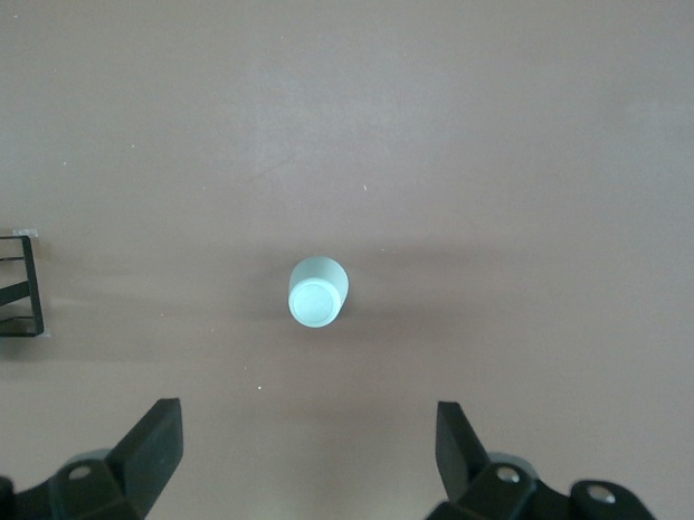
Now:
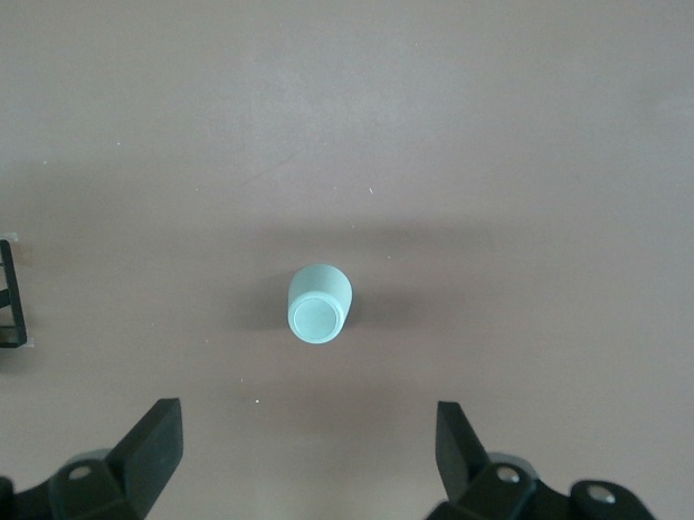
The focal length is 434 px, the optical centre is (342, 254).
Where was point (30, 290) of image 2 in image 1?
[48, 282]
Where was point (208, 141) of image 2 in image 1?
[215, 143]
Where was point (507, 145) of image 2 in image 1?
[491, 145]
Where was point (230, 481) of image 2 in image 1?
[234, 466]
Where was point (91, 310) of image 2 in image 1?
[104, 301]
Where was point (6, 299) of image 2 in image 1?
[25, 290]
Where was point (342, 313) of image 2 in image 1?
[339, 300]
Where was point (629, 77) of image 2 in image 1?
[600, 83]
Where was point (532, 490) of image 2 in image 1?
on the gripper
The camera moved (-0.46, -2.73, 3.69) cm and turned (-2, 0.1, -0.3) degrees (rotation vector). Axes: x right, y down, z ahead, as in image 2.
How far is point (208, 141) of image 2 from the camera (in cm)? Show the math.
Same point in image 1: (215, 143)
Lens distortion: small
Without the rotation = (215, 143) rotated by (2, -0.1, 0.3) degrees = (214, 126)
Disparity in y = 126 - 141 = -15 px
Pixels from centre = 126 - 254 = -128 px
Depth = (focal length * move down - pixels from centre * move ahead) / disparity = (434 * (-2.73) - (-128) * 3.69) / (-15) = (-1184.82 - (-472.32)) / (-15) = -712.5 / (-15) = 47.5 cm
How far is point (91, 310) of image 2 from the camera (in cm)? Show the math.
Same point in image 1: (104, 301)
Lens distortion: small
Without the rotation = (104, 301) rotated by (2, -0.1, 0.3) degrees = (104, 285)
Disparity in y = 285 - 310 = -25 px
Pixels from centre = 285 - 254 = 31 px
Depth = (focal length * move down - pixels from centre * move ahead) / disparity = (434 * (-2.73) - 31 * 3.69) / (-25) = (-1184.82 - 114.39) / (-25) = -1299.21 / (-25) = 52.0 cm
